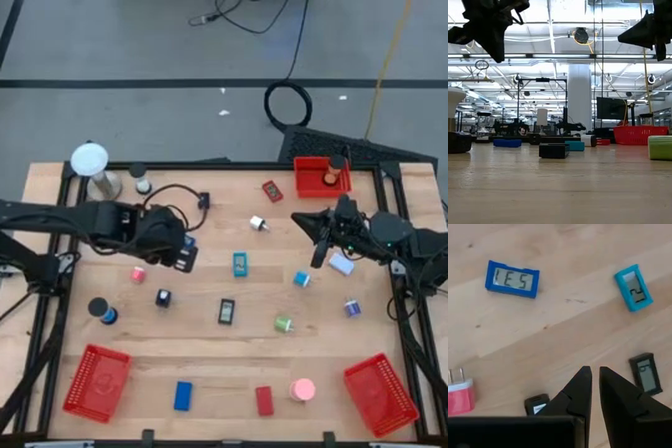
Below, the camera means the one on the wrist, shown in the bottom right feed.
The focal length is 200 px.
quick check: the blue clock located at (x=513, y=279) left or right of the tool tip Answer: The answer is left.
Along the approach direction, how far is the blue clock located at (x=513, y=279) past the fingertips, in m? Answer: Roughly 0.163 metres.
